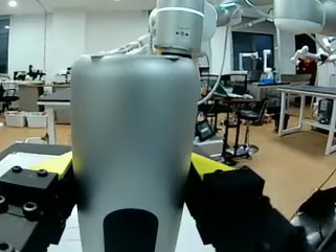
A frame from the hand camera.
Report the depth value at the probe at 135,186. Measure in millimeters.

Somewhere near 82 mm.

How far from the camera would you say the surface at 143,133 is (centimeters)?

Depth: 7.7 cm.

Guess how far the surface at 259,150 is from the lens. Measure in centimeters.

Looks like 277.0 cm.

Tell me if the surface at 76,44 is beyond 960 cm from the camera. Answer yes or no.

no

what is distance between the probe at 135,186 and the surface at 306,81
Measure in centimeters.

They're about 624.2 cm apart.

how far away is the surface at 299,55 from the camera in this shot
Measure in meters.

It's about 2.916 m away.

